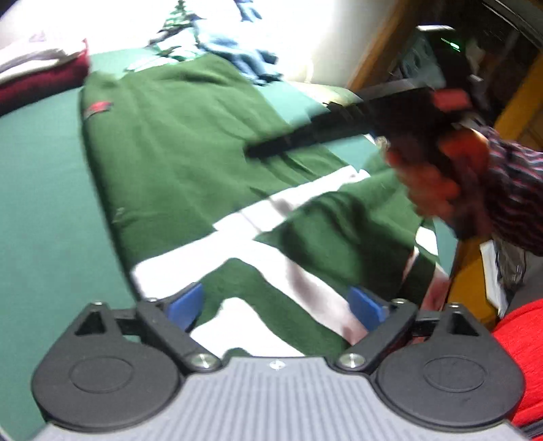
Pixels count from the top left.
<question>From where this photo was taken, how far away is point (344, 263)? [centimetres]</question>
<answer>Approx. 21.7 cm</answer>
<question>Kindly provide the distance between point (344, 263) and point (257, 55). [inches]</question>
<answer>Approx. 17.4 in</answer>
